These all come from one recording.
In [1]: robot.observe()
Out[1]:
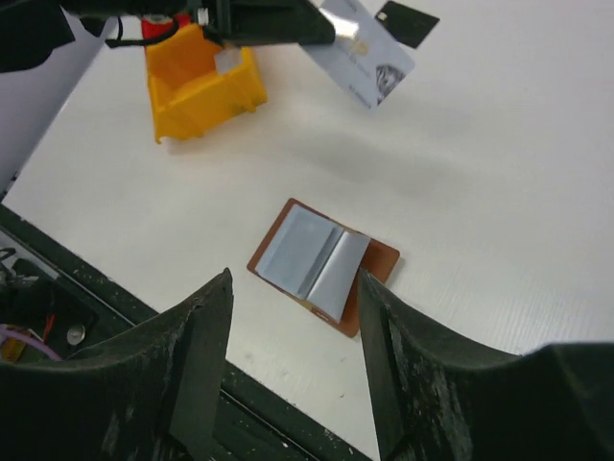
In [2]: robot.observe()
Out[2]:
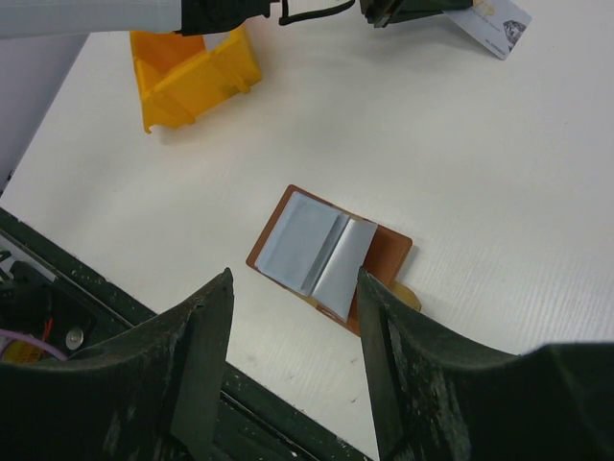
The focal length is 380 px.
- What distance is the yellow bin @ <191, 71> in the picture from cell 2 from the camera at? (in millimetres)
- approximately 434 millimetres
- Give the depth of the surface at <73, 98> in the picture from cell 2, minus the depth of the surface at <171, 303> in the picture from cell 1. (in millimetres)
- 145 millimetres
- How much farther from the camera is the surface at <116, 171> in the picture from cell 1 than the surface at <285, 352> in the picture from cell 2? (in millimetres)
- 197 millimetres
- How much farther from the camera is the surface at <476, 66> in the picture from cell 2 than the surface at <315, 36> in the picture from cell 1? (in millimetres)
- 108 millimetres
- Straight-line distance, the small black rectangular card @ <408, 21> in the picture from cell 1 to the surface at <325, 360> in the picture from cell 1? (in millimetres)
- approximately 446 millimetres
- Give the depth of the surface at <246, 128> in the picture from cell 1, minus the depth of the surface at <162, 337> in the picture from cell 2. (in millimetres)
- 446 millimetres
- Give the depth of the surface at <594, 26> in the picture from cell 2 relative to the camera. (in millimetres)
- approximately 359 millimetres
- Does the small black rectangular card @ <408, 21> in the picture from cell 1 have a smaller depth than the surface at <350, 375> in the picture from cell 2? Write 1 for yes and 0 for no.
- 0
